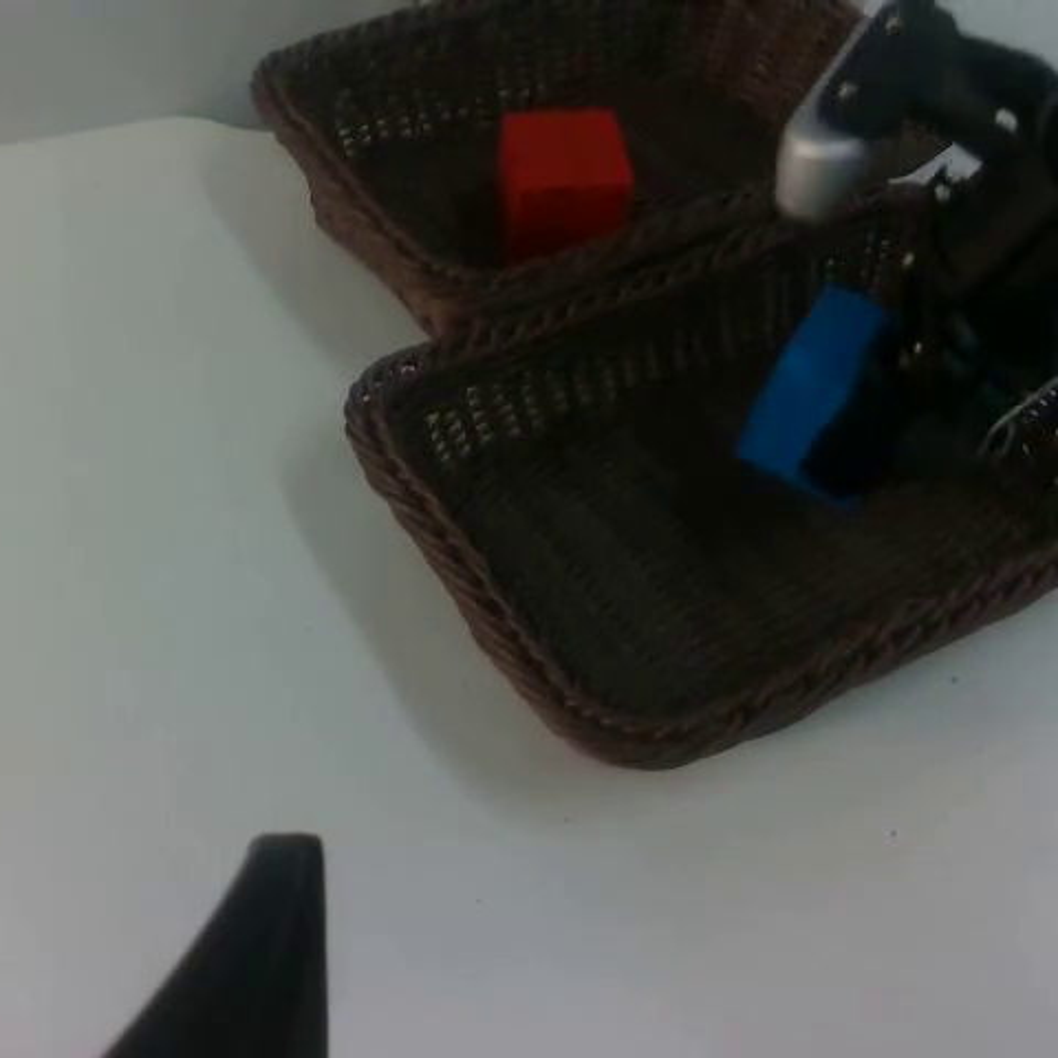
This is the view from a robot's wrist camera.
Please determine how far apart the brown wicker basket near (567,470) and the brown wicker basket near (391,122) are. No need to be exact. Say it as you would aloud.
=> twenty-two centimetres
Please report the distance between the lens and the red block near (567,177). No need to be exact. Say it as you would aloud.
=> fifty-seven centimetres
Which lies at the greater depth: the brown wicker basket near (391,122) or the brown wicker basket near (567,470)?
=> the brown wicker basket near (391,122)
